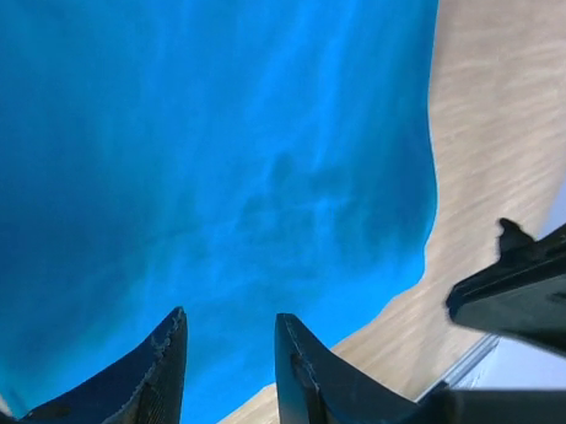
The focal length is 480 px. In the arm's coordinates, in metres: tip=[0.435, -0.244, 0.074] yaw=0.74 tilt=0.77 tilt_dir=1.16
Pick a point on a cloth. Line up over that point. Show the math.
Cloth: pixel (97, 144)
Going straight down, the gripper lands at: (148, 252)
Offset right in the picture ≈ -0.011 m
Offset up in the picture ≈ 0.044 m
Picture right, in the arm's axes = (cos(yaw), sin(yaw)) = (cos(0.74), sin(0.74)) = (0.738, 0.674)
Picture up, in the arm's axes = (-sin(yaw), cos(yaw)) = (-0.674, 0.738)
Move = offset right · picture right + offset up · picture up = -0.011 · (0.738, 0.674) + 0.044 · (-0.674, 0.738) = (-0.038, 0.025) m
Goal = tip + move = (0.435, -0.244) + (-0.038, 0.025) = (0.397, -0.219) m
Length of the move = √((-0.038)² + 0.025²) = 0.045 m
Lined up to begin with (within 0.02 m)? 0.045 ≥ 0.02, so no
